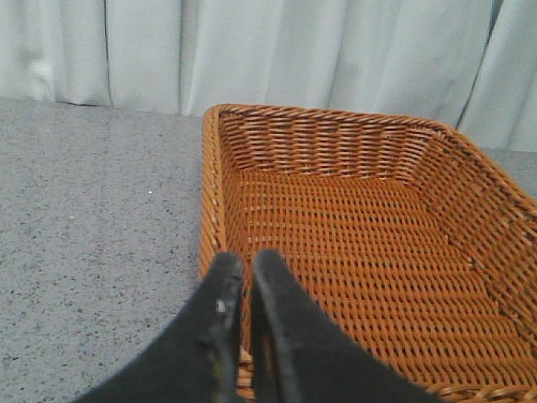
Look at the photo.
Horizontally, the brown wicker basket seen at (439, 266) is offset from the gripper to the right.
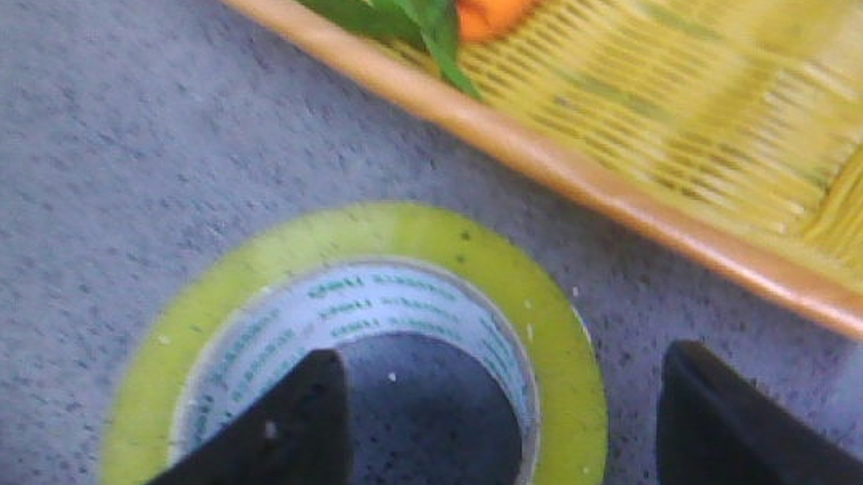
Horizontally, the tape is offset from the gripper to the left.
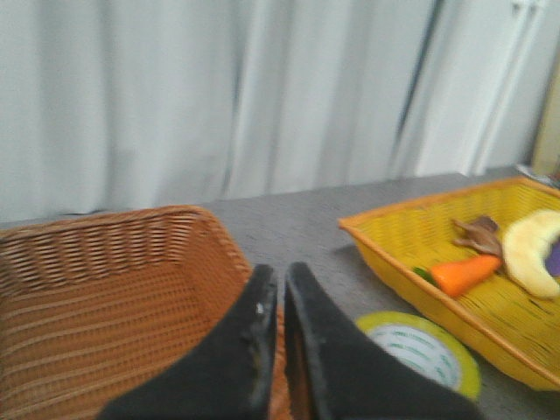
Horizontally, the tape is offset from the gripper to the right.
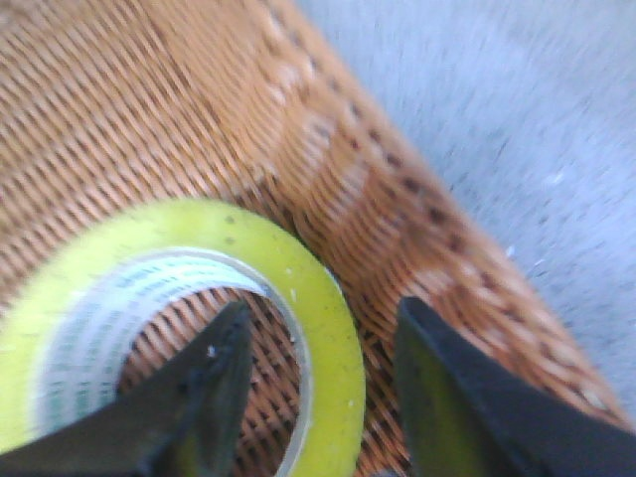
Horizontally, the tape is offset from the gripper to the left.
